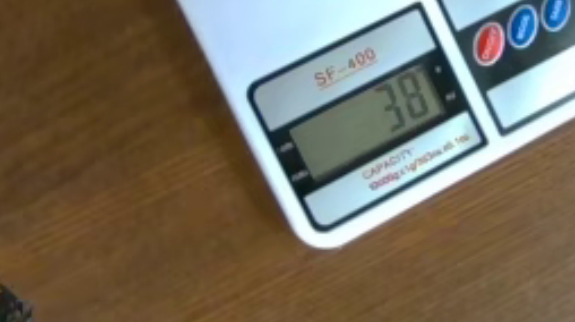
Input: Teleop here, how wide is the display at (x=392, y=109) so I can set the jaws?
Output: 2.0 centimetres.
